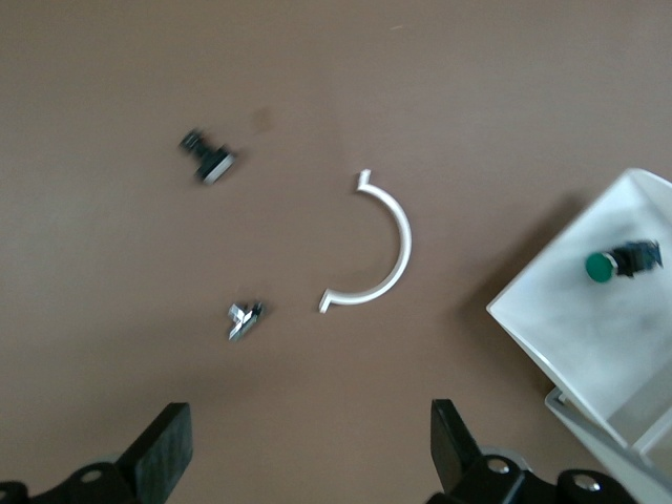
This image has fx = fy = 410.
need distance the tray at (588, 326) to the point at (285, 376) 41.4cm
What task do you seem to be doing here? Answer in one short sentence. You seem to be picking up small parts from the table and sorting them into a white container.
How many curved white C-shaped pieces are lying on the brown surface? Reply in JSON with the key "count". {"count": 1}
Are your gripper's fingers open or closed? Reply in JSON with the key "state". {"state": "open"}
